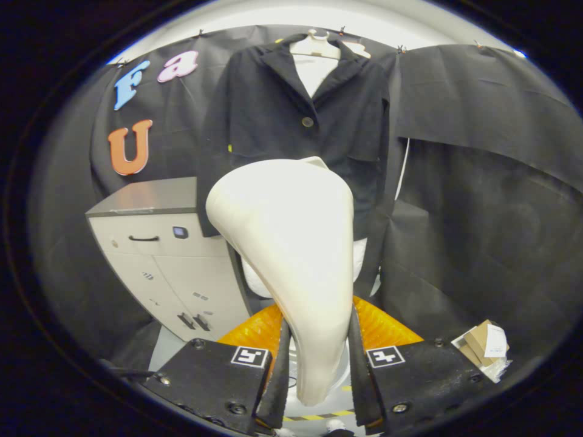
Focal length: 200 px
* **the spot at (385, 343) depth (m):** 0.071
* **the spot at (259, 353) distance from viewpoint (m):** 0.066
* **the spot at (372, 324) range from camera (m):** 0.090
